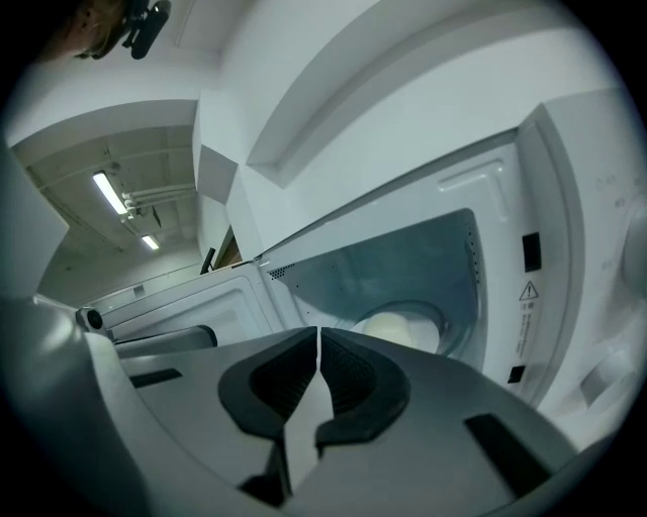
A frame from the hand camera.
Input: Depth estimate for the spot at (418, 254), please.
Output: About 326 millimeters.
Input: Work out how far the spot at (376, 256) is from the camera's viewpoint.
Output: About 406 millimeters.
Input: Determine whether the spot at (403, 207) or the spot at (220, 305) is closer to the camera.
Output: The spot at (403, 207).
